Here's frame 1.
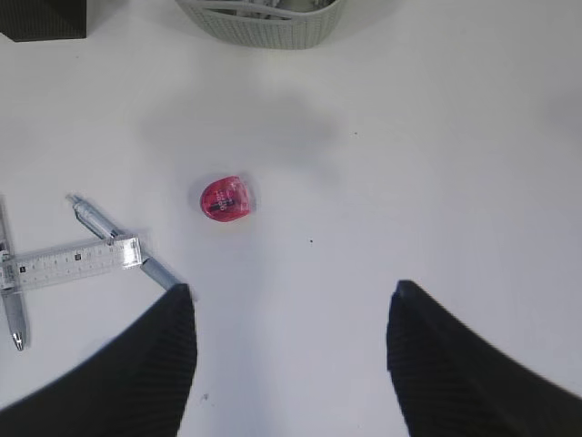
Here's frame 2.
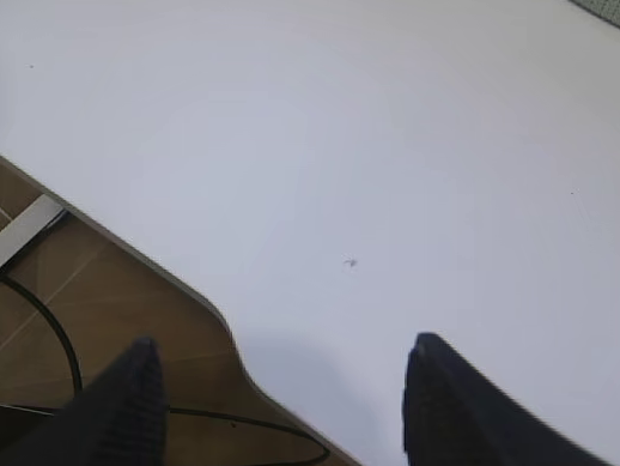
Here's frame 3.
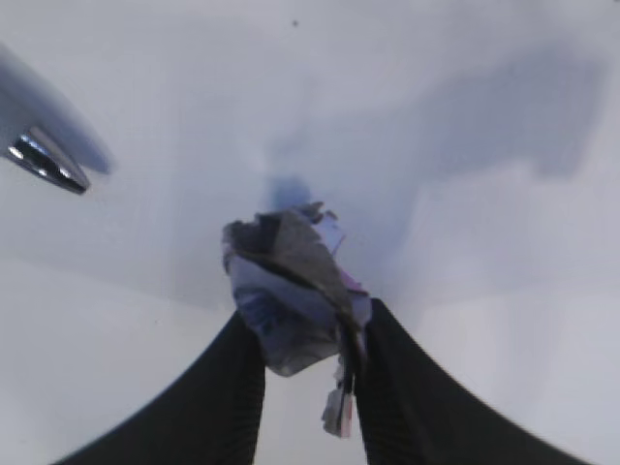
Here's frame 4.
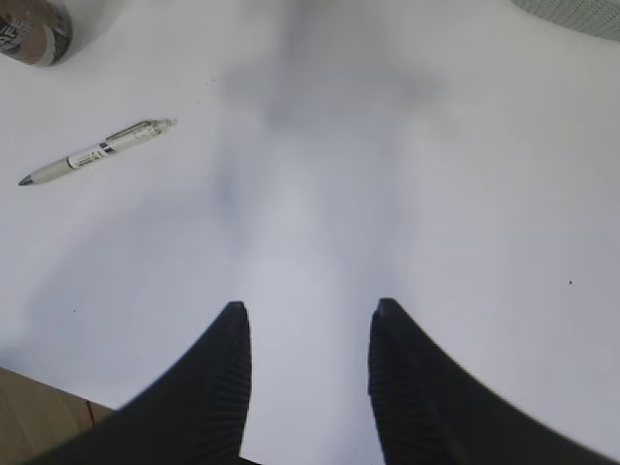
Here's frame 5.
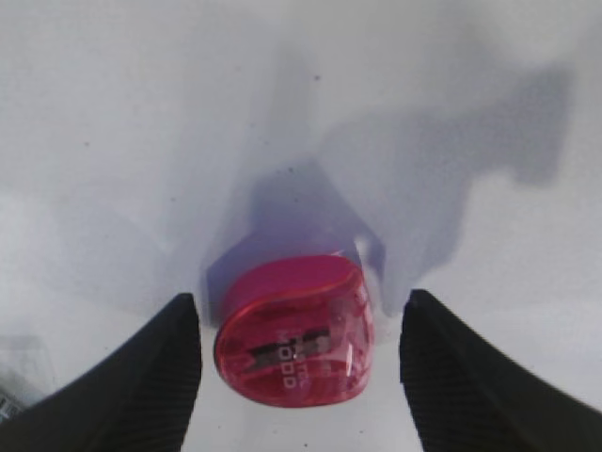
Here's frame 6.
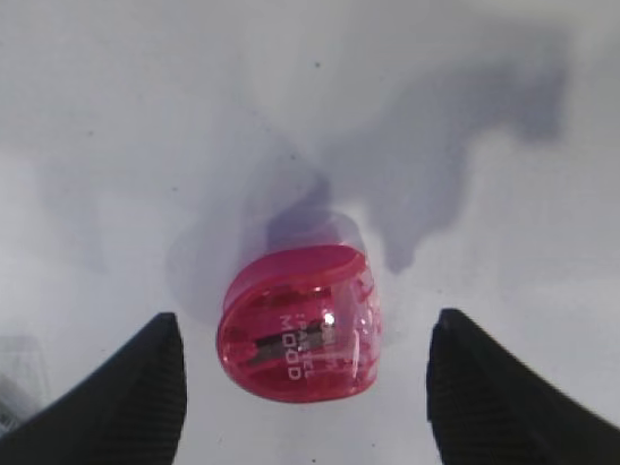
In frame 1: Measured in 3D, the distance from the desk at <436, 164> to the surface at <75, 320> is 35 cm.
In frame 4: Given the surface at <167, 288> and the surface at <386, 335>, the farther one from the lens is the surface at <167, 288>.
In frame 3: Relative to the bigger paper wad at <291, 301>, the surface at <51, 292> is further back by 4 cm.
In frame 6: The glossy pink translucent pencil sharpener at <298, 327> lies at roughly 14 cm from the camera.
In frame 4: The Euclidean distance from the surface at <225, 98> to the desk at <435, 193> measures 19 cm.
